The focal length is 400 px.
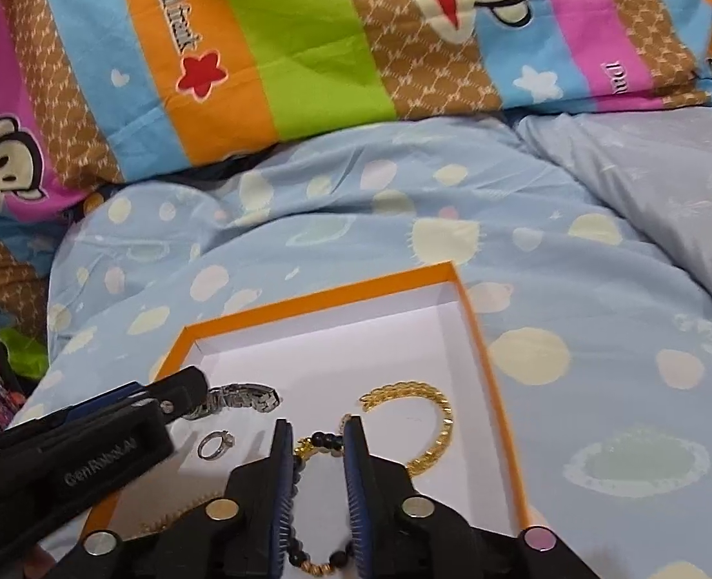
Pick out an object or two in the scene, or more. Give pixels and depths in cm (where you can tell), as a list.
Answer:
- gold bracelet (431, 422)
- silver ring (217, 443)
- silver watch (244, 398): 23.8 cm

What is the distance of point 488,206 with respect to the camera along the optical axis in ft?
1.09

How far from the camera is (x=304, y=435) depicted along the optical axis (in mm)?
207

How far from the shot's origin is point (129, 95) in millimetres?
455

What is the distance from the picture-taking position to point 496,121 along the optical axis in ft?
1.60

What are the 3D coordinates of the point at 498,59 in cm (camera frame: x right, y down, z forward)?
(19.8, -31.4, 45.3)

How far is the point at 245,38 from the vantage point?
437 millimetres

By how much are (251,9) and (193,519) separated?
0.55 metres

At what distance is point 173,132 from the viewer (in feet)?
1.57

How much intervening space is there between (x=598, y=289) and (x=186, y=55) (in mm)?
529

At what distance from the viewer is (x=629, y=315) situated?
205 mm

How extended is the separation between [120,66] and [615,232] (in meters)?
0.62

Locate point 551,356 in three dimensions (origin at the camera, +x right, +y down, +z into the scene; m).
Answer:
(0.110, 0.035, 0.203)

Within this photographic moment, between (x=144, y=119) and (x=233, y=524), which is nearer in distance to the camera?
(x=233, y=524)

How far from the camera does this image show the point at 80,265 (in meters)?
0.55

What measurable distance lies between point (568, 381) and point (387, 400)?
0.10 metres

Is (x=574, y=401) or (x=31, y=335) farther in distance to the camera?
(x=31, y=335)

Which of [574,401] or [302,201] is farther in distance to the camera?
[302,201]
